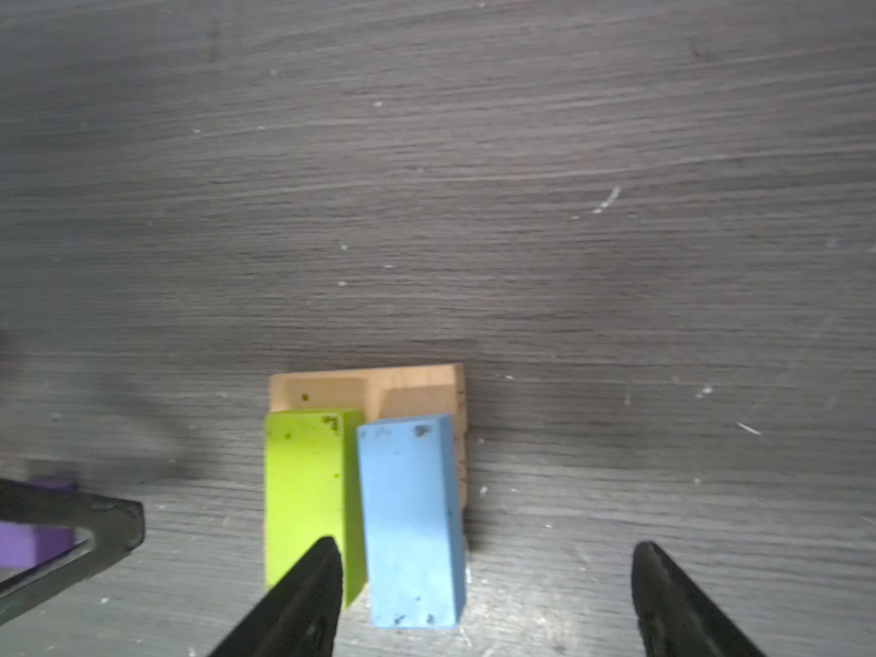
**hand lined up w/ the green block seen at (x=305, y=484) to within 0.04 metres? Write 1 for yes and 0 for no.**
0

**hand lined up w/ the blue block seen at (x=409, y=515) to within 0.02 metres? Write 1 for yes and 0 for no.**
0

**hand lined up w/ the planks seen at (x=370, y=386) to within 0.02 metres? Write 1 for yes and 0 for no.**
0

**How far in front of the tool tip does the blue block seen at (x=409, y=515) sit along the gripper's axis, ignoring sideways offset? I need it in meters. Just the number.**
0.03

**Forward gap along the gripper's pointing direction between gripper tips and the planks seen at (x=370, y=386)? I need it in meters. Just the number.**
0.06

